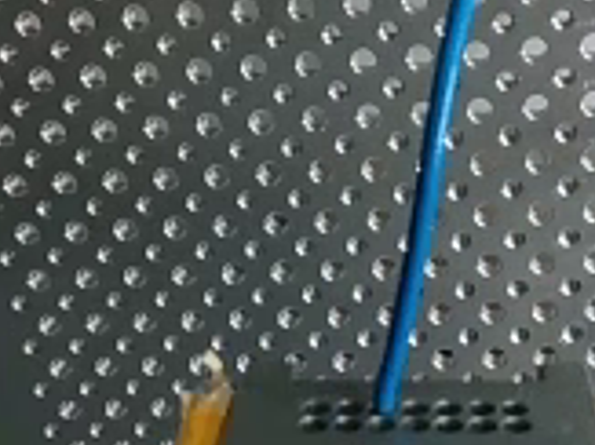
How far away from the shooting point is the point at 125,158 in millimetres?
423

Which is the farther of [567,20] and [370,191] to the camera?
[370,191]

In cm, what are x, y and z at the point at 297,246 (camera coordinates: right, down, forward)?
(0.0, 0.9, 42.2)

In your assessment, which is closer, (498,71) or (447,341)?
(498,71)

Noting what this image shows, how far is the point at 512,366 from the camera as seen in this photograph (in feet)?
1.389

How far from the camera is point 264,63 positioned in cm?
39.8

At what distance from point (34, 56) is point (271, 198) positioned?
0.099 m

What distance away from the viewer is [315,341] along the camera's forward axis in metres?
0.438

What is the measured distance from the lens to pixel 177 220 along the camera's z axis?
428 millimetres

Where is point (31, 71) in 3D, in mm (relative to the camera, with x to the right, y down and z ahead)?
(-97, -55, 417)

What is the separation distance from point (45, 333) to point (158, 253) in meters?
0.064

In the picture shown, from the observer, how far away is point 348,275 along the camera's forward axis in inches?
16.61

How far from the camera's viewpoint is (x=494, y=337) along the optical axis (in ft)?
1.376

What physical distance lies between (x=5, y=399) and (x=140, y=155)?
5.15 inches

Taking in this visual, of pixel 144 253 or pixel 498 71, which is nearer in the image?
pixel 498 71

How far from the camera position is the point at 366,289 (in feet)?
1.399

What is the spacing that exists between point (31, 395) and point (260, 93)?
17.0cm

